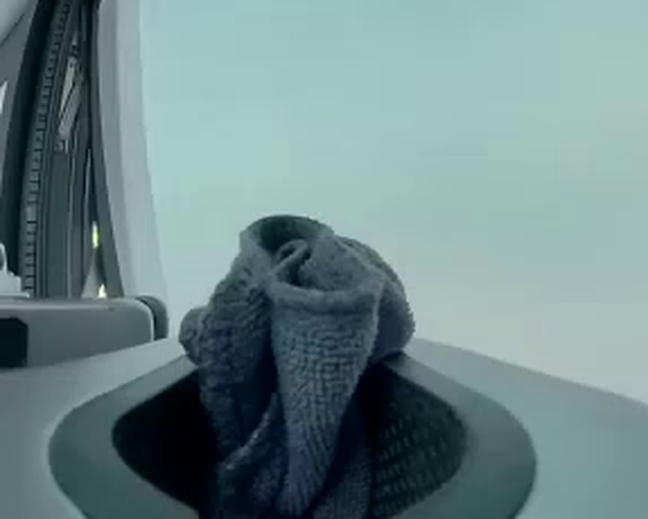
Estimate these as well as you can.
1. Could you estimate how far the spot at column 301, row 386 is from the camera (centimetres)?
7.8 cm
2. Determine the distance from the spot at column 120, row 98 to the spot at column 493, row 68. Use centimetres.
49.6 cm
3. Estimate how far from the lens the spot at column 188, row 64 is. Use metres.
0.377 m
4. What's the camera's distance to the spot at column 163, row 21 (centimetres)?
37.9 cm
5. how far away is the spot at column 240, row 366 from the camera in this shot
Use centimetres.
7.7 cm
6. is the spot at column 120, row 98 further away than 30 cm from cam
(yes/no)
yes
